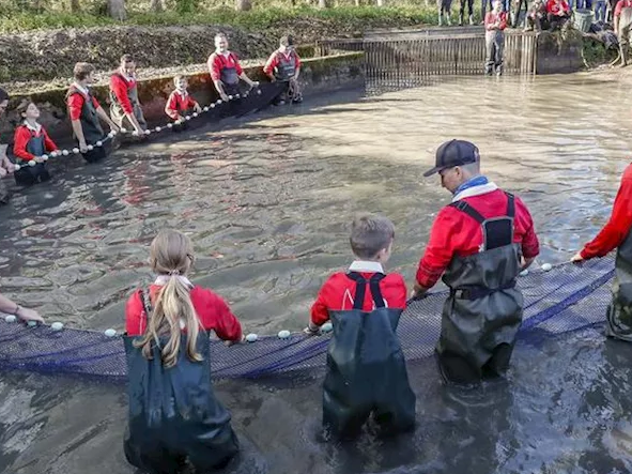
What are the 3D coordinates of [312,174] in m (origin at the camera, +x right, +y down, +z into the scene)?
(-0.03, -0.91, 9.46)

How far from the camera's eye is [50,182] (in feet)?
31.9

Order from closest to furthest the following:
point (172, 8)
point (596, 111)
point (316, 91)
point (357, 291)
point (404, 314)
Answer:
point (357, 291)
point (404, 314)
point (596, 111)
point (316, 91)
point (172, 8)

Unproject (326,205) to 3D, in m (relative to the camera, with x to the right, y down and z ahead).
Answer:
(0.15, -0.40, 8.10)

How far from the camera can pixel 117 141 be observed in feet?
37.5

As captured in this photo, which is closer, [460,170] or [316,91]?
[460,170]

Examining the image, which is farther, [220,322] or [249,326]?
[249,326]

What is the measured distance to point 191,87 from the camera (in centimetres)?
1377

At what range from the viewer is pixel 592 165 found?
366 inches

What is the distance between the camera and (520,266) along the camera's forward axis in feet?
13.6

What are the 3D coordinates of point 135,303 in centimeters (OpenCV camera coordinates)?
(-91, 33, 345)

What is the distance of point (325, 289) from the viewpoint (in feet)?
11.8

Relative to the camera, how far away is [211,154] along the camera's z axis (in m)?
11.1

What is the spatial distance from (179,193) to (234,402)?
5081mm

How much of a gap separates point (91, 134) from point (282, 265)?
19.1 ft

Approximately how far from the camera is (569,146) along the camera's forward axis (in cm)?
1042

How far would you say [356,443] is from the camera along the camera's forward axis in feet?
12.7

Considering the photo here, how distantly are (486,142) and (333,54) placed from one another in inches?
338

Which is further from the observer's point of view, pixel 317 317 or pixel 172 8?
pixel 172 8

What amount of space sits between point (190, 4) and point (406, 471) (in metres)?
22.8

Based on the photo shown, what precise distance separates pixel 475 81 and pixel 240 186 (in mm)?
11397

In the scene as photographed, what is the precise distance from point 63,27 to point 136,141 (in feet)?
19.3

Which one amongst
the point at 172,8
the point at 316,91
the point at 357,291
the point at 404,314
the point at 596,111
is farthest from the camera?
the point at 172,8
